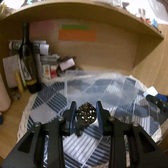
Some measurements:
Do you think the dark perforated metal ball located at x=86, y=115 or the dark wine bottle located at x=27, y=62 is closer to the camera?

The dark perforated metal ball

Which is nearest the camera out of pixel x=25, y=67 and pixel x=84, y=127?

Pixel x=84, y=127

How far off is pixel x=123, y=55 from whoever took this picture?

0.462 meters

Work out how far pixel x=76, y=26 is from the camera's viewpoint.

0.338 meters

